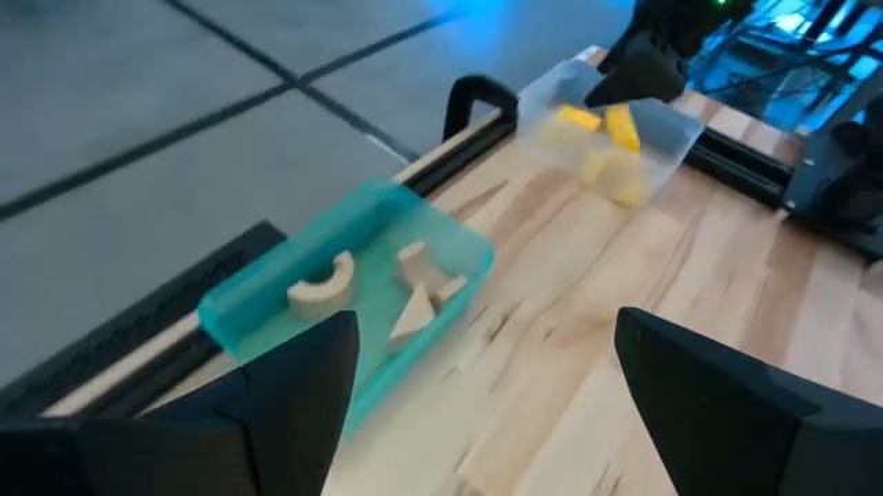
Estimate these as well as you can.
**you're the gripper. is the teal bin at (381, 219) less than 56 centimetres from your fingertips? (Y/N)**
Y

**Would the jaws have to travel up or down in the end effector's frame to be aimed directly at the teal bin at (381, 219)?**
down

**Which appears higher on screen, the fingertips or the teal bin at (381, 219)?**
the teal bin at (381, 219)

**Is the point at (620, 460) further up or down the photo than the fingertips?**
down

